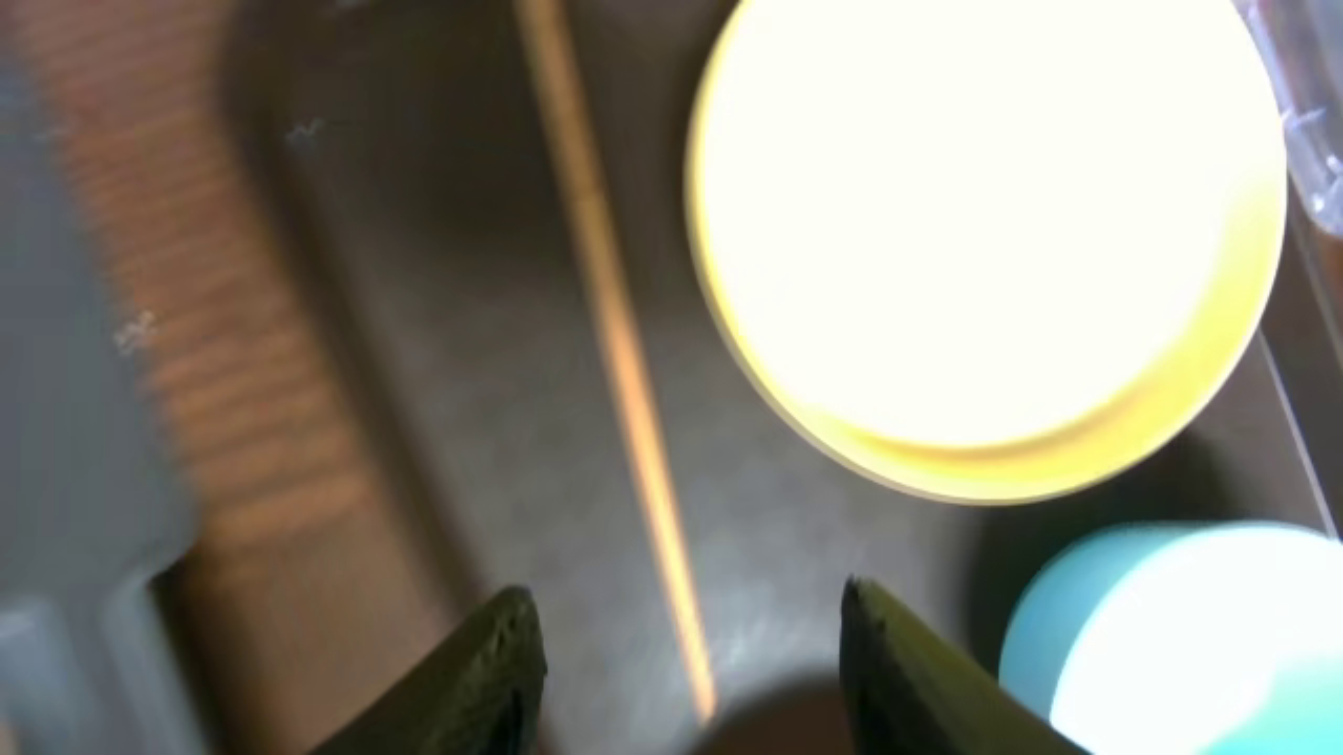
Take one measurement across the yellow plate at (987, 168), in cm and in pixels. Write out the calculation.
Real size: about 18.4 cm
Edges: (695, 251), (1278, 251)
Apparent size = 1278 - 695 = 583 px
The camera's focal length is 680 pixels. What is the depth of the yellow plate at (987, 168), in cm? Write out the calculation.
Depth = focal length * real size / apparent size = 680 * 18.4 / 583 = 21.5 cm
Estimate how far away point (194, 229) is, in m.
0.204
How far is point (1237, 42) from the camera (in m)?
0.205
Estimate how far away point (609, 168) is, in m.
0.211
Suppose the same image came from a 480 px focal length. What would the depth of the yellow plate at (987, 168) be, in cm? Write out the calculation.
Depth = focal length * real size / apparent size = 480 * 18.4 / 583 = 15.1 cm
